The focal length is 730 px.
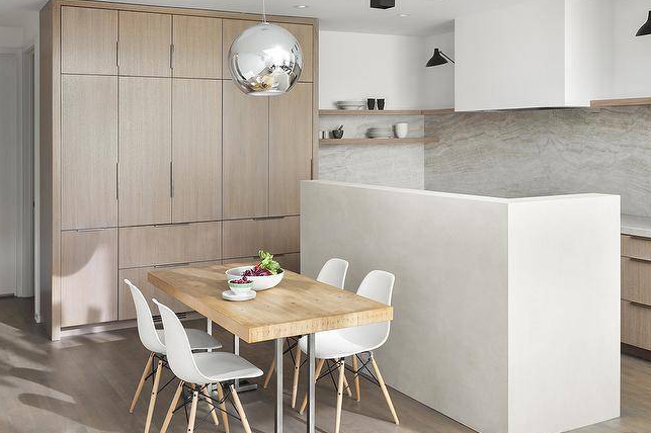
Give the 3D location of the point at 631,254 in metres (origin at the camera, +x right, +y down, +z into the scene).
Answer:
(2.08, 0.26, 4.94)

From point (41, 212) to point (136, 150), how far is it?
95 centimetres

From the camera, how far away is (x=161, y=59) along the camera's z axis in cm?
584

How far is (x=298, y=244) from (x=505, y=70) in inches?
91.6

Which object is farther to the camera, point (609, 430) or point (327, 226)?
point (327, 226)

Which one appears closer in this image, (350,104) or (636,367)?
(636,367)

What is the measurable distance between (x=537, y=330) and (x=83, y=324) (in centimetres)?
366

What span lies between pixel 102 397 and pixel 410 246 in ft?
6.65

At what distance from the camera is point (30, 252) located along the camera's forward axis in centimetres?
720

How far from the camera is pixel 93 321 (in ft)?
19.0

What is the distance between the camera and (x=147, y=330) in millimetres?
3734

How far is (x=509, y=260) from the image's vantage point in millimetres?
3485

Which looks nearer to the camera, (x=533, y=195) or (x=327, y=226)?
(x=327, y=226)

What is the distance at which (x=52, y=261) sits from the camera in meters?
5.62

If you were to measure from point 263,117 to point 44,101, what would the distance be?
1.76m

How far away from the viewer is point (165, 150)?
19.4ft

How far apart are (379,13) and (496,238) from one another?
321cm

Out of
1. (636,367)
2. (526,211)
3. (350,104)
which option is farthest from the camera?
(350,104)

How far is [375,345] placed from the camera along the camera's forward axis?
12.4ft

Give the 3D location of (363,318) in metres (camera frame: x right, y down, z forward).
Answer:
(0.18, 0.47, 3.36)

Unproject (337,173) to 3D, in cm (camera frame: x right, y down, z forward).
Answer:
(12, -43, 729)

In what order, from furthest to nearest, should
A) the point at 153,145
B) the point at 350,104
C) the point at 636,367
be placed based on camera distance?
the point at 350,104 → the point at 153,145 → the point at 636,367

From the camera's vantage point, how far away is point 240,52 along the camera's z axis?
3.26 metres
